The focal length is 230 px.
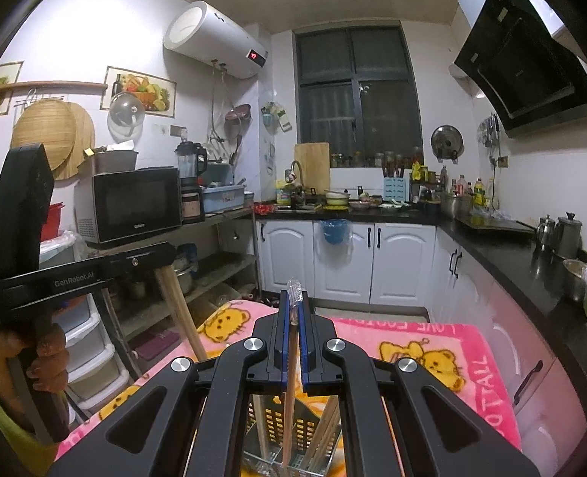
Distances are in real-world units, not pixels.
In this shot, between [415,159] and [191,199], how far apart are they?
1.73 metres

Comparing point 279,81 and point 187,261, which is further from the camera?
point 279,81

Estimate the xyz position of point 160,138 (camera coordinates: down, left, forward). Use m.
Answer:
(-0.653, 0.864, 1.226)

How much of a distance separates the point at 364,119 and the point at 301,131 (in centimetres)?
61.2

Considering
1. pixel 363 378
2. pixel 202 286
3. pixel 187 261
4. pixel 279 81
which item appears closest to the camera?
pixel 363 378

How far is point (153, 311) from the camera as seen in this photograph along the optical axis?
0.92 metres

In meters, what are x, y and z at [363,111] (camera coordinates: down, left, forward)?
(-1.183, -0.650, 1.854)

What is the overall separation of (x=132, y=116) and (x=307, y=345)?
1.40 metres

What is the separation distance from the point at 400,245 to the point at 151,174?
4.671ft

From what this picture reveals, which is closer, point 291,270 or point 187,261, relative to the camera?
point 187,261

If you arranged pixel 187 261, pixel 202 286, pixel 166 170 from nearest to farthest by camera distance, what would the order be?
1. pixel 166 170
2. pixel 187 261
3. pixel 202 286

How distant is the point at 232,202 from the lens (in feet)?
5.00

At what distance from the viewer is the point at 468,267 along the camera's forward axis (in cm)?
73.9

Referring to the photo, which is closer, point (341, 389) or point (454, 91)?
point (341, 389)

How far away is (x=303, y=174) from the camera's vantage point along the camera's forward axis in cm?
201.3

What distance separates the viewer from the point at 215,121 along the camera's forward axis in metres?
1.66

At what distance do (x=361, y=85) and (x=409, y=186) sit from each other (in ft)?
3.52

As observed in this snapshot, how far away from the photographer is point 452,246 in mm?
968

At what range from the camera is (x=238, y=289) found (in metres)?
1.58

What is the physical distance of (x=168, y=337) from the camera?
35.38 inches

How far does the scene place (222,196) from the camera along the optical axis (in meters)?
1.42

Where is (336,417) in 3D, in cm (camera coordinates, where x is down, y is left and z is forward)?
(20.5, -4.9, 20.5)

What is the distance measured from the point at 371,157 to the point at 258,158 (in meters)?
0.98
